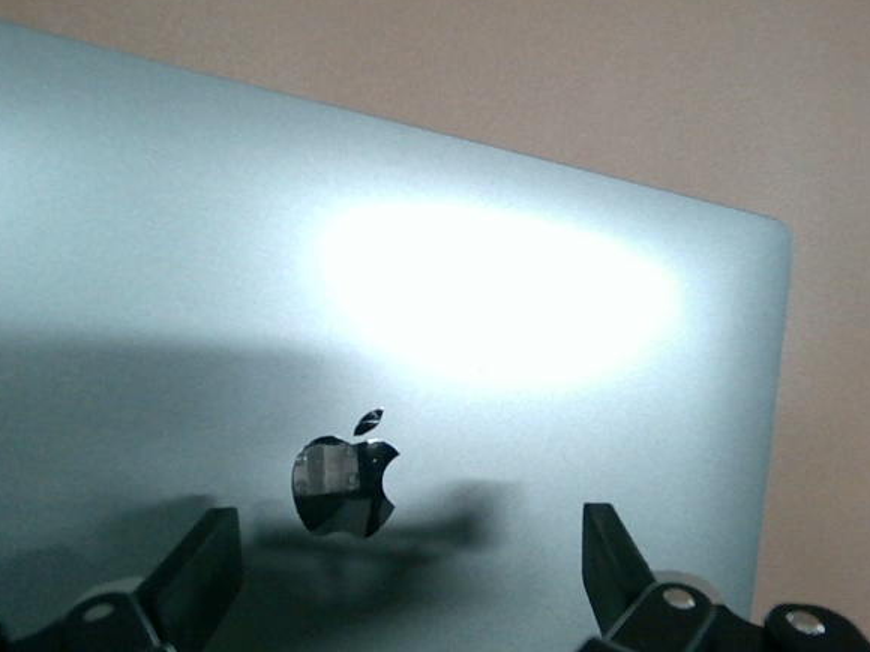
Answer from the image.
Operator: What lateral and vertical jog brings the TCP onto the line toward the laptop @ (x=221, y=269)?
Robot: Left by 5.5 centimetres, up by 7.0 centimetres
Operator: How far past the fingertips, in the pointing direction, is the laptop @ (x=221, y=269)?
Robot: Roughly 0.6 centimetres
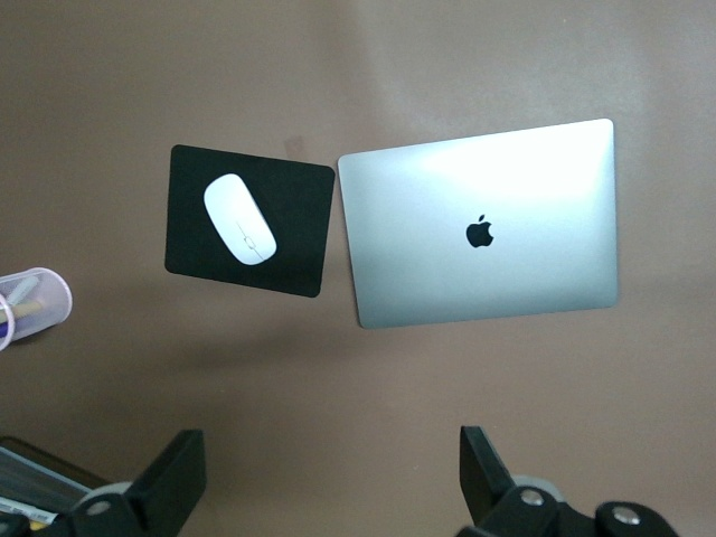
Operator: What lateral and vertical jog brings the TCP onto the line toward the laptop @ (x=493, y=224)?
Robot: Right by 16.1 centimetres, up by 8.9 centimetres
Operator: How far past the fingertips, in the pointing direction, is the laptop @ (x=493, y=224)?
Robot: Roughly 34.1 centimetres
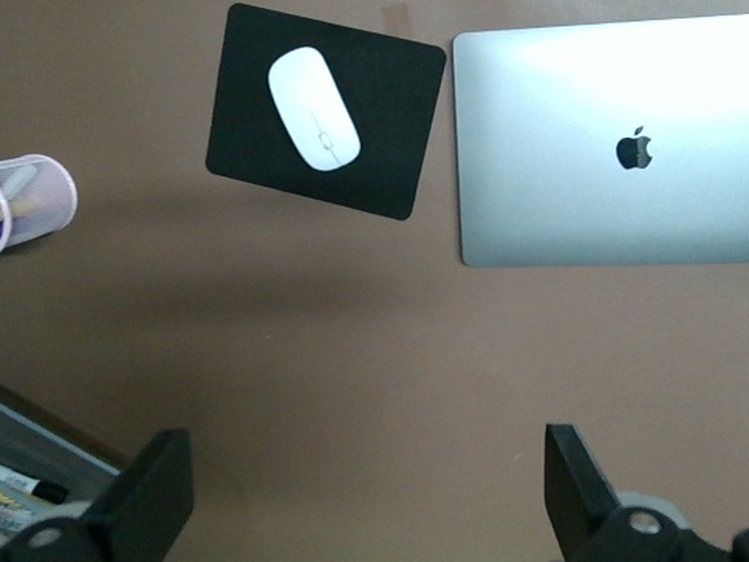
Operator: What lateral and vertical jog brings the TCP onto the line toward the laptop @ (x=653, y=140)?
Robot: Right by 22.1 centimetres, up by 9.3 centimetres
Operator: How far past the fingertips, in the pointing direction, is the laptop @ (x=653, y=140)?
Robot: Roughly 36.1 centimetres
